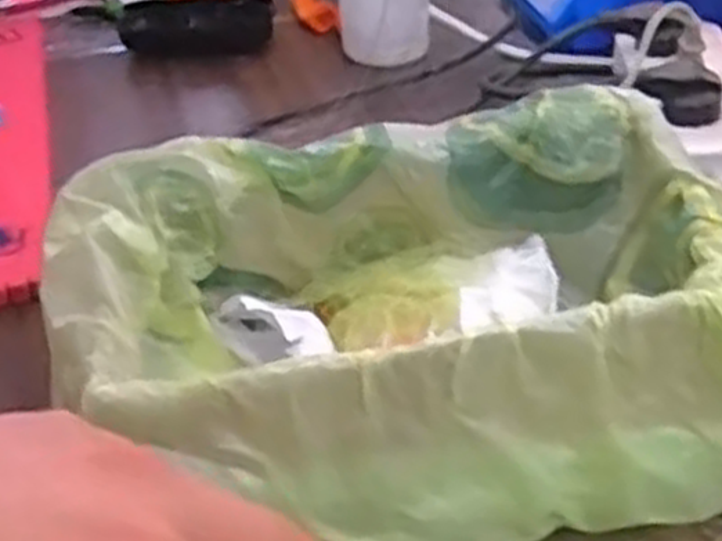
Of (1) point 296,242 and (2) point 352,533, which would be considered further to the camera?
(1) point 296,242

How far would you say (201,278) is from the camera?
0.47 meters

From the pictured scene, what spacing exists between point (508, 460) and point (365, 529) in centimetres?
5.7

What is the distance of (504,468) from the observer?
39.7cm

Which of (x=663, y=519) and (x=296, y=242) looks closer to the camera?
(x=663, y=519)

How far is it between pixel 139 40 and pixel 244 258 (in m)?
0.37

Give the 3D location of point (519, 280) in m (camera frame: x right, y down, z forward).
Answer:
(0.066, 0.004, 0.453)

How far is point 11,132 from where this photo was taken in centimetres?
69.3

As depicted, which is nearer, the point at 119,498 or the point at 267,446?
the point at 119,498

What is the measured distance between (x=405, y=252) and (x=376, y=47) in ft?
1.06

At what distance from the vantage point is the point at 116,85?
764 millimetres

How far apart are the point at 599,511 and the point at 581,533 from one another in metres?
0.01

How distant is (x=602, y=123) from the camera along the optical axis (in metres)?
0.47

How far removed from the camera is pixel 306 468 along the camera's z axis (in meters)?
0.39

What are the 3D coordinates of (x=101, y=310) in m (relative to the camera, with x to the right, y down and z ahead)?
(-0.095, 0.015, 0.410)

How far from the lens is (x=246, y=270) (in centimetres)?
47.9

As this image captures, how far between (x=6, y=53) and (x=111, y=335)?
1.455ft

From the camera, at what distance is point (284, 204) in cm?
46.1

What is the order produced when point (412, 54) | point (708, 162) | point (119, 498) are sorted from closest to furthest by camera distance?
point (119, 498) → point (708, 162) → point (412, 54)

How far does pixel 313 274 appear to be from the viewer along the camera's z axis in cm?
48.7

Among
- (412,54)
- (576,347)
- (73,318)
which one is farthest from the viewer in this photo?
(412,54)

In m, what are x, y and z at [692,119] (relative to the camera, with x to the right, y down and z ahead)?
(0.190, -0.086, 0.617)

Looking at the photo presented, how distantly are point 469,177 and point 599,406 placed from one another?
0.12m
